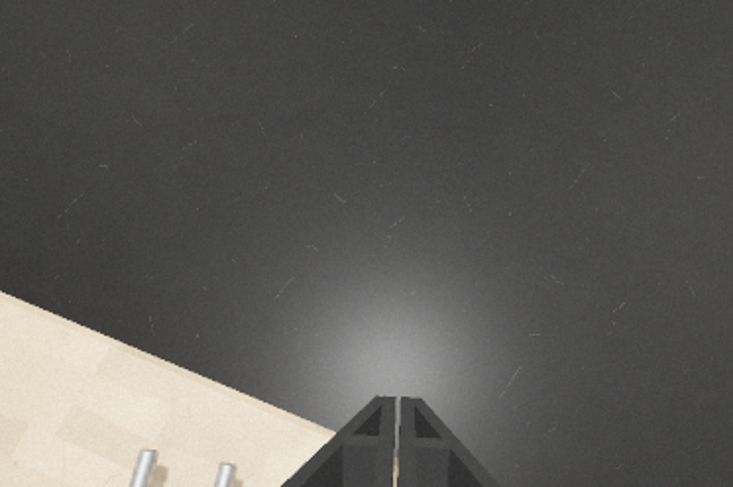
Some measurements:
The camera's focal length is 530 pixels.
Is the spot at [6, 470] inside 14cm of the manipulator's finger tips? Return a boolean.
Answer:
true
